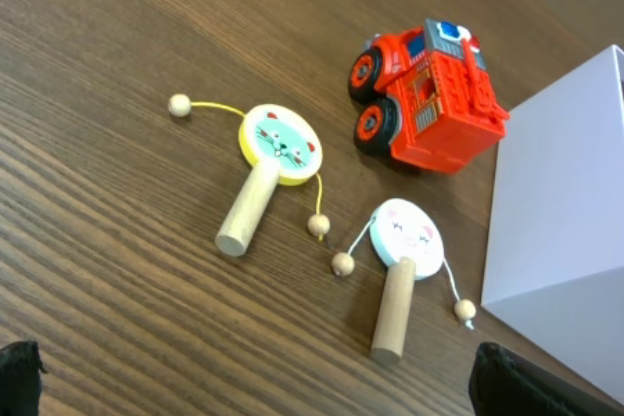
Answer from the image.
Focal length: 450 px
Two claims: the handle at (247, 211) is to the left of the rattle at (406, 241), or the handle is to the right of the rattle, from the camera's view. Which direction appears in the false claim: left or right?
right

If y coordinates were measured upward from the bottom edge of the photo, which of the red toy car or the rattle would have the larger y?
the red toy car

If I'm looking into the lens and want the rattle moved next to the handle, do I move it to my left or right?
right

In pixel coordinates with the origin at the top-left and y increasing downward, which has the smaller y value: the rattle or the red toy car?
the red toy car

